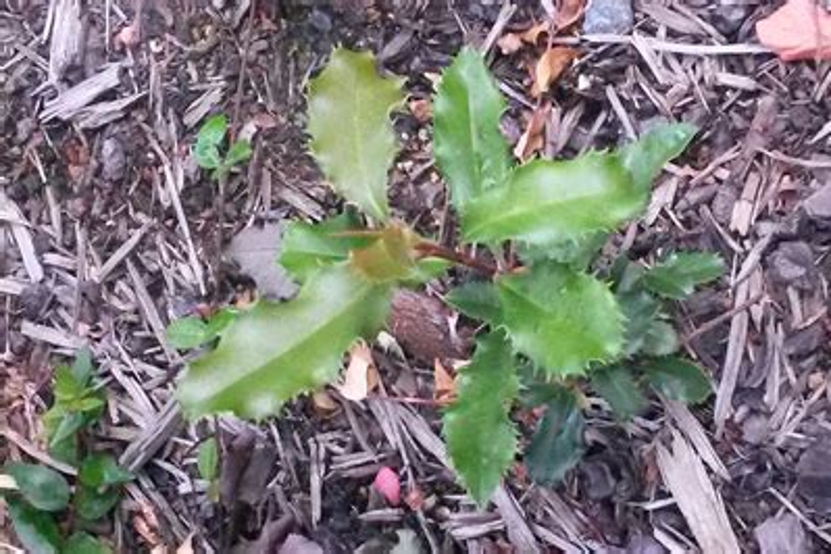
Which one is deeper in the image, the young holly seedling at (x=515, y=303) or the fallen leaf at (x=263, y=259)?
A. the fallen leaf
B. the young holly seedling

A.

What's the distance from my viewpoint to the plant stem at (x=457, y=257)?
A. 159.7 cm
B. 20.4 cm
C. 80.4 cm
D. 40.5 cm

D.

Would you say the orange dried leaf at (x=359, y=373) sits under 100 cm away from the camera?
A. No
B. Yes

B.

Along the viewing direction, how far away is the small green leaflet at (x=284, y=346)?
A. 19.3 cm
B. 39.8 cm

B.

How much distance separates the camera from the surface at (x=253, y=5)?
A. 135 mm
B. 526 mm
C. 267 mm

B.

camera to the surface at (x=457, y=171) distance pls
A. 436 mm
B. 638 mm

A.

